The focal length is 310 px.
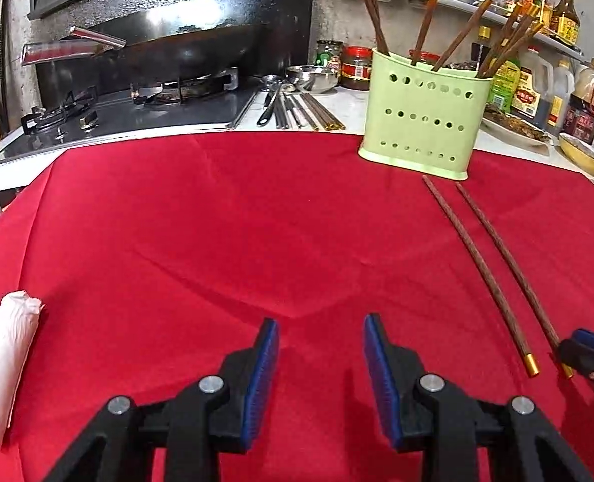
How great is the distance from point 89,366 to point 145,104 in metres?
0.591

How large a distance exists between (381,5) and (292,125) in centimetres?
51.4

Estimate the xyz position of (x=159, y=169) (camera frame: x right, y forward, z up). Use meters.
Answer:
(-0.166, 0.338, 0.087)

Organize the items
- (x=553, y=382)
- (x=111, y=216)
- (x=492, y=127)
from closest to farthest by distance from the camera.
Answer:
(x=553, y=382) → (x=111, y=216) → (x=492, y=127)

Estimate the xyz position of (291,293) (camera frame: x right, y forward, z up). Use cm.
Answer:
(-0.4, 20.1, -3.4)

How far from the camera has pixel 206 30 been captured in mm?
405

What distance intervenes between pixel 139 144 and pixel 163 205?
7.69 inches

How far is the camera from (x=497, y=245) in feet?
0.792

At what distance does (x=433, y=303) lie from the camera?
19.4 cm

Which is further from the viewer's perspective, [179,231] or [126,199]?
[126,199]

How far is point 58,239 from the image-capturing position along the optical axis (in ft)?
0.787

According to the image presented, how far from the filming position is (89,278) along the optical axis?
0.669 feet

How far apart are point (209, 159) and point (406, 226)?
0.240m

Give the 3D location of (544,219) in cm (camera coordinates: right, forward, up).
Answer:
(29.4, 28.2, 2.9)

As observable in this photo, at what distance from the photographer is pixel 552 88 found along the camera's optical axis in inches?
23.03

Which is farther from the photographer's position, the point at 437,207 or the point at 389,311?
the point at 437,207

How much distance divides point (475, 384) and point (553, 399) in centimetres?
6.4

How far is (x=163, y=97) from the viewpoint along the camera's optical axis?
0.550m

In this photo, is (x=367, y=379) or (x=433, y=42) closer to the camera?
(x=367, y=379)

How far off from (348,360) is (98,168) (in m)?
0.395

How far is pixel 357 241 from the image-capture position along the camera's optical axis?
0.242 meters

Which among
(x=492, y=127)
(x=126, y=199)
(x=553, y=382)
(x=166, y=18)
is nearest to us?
(x=553, y=382)

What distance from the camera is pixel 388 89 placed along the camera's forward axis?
0.302m
